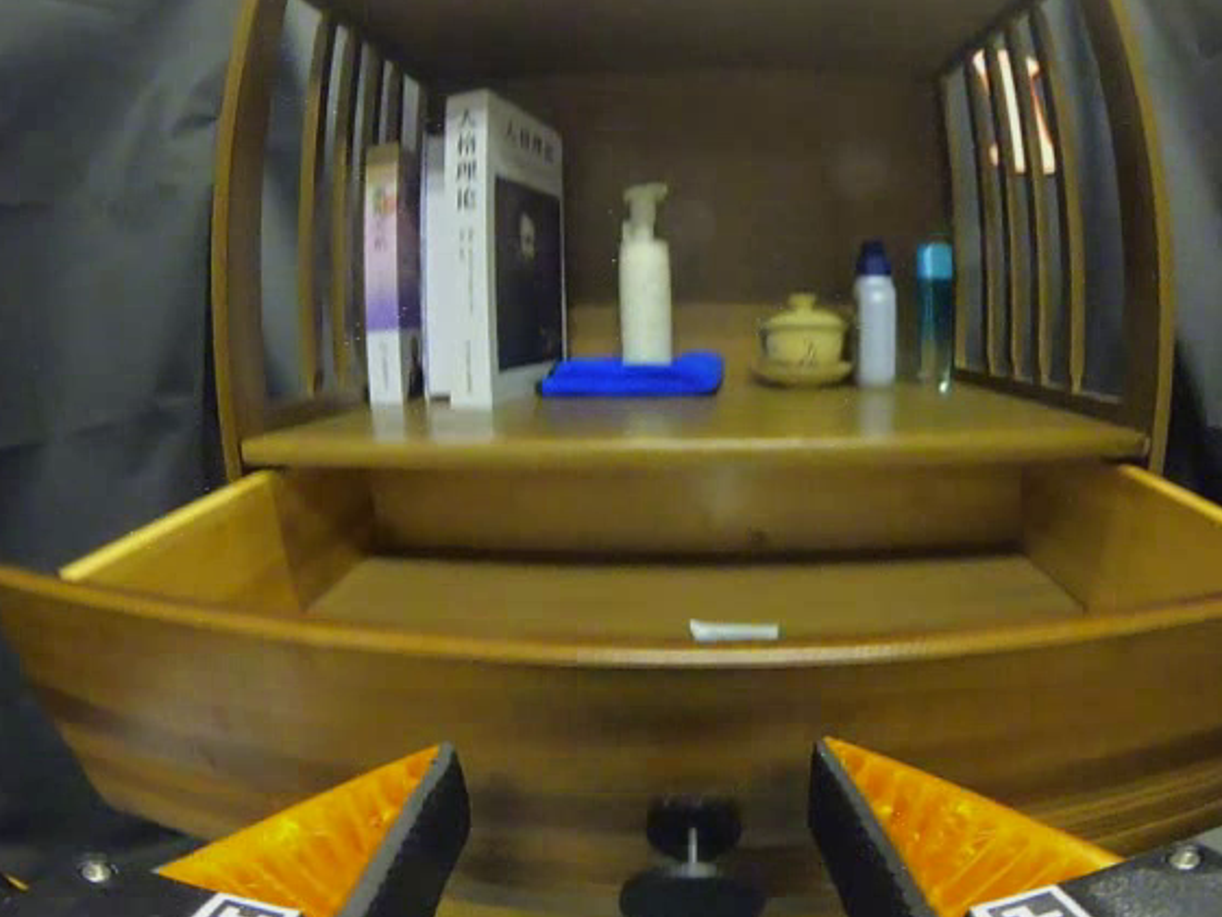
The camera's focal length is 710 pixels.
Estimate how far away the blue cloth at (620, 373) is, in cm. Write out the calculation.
Real size ≈ 13.7 cm
Opposite edges: (550, 373), (724, 373)
Apparent size = 724 - 550 = 174 px
Depth = focal length * real size / apparent size = 710 * 13.7 / 174 = 55.9 cm
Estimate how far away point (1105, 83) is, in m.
0.30
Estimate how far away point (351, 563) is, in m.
0.46
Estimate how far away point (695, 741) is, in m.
0.18
